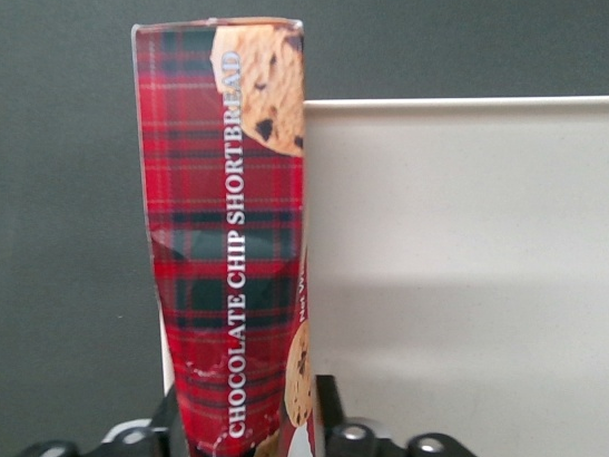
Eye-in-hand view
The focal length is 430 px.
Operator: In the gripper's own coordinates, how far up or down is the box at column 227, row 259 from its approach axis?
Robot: up 2.4 inches
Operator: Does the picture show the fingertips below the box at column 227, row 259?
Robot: yes
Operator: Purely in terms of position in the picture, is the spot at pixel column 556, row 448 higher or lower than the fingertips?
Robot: lower
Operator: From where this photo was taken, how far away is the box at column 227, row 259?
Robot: approx. 4.1 inches
